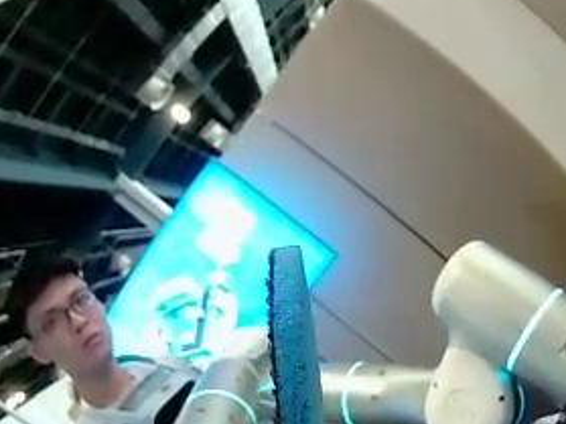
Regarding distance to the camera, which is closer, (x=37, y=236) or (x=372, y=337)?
(x=372, y=337)

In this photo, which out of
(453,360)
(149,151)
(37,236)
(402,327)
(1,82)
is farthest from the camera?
(149,151)

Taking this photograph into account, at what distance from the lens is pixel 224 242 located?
1.714 metres

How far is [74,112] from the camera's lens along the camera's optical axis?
598.2 cm

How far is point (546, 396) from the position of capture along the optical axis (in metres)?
0.323

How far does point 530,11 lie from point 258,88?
18.918ft

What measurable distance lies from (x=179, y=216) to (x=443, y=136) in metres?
1.141

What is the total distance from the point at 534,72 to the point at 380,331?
1.444 m

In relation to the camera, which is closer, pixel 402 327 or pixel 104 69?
pixel 402 327

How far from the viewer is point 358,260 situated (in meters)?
1.950

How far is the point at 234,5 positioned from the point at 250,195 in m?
4.998

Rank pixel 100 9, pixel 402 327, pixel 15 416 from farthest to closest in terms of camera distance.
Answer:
1. pixel 100 9
2. pixel 402 327
3. pixel 15 416

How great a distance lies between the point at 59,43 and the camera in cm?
486.4

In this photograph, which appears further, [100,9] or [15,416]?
[100,9]

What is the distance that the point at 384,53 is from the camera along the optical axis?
5.472 ft

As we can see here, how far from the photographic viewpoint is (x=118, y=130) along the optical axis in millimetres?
6863

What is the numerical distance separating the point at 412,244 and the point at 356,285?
328 mm

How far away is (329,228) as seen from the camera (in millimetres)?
1964

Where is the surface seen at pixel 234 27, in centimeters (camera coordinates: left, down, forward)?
(76.3, -283.6, 606.6)

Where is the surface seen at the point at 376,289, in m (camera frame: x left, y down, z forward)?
(-0.436, 0.355, 1.944)

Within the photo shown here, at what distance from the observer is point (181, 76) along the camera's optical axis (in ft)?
21.844

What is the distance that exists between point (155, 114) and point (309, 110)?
5.517 meters

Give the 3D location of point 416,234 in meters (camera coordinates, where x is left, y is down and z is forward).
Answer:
(-0.623, 0.092, 1.935)
